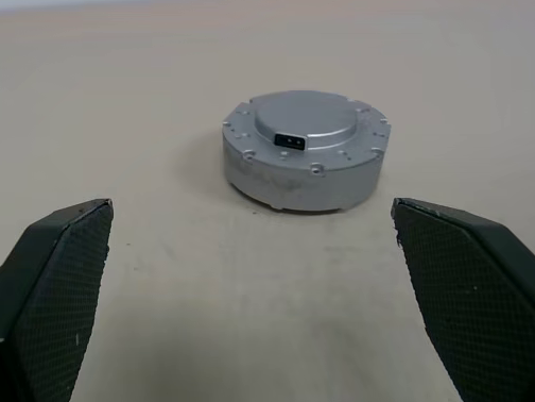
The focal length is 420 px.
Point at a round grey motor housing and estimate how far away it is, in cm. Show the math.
Location: (301, 149)
Edges: (224, 151), (385, 151)
Size in pixels = 385 - 224 = 161 px
True size ≈ 7.9 cm
Distance from the camera = focal length × true size / size in pixels = 420 × 7.9 / 161 = 20.6 cm
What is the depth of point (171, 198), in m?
0.23
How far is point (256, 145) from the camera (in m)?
0.21
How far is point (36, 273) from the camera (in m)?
0.06
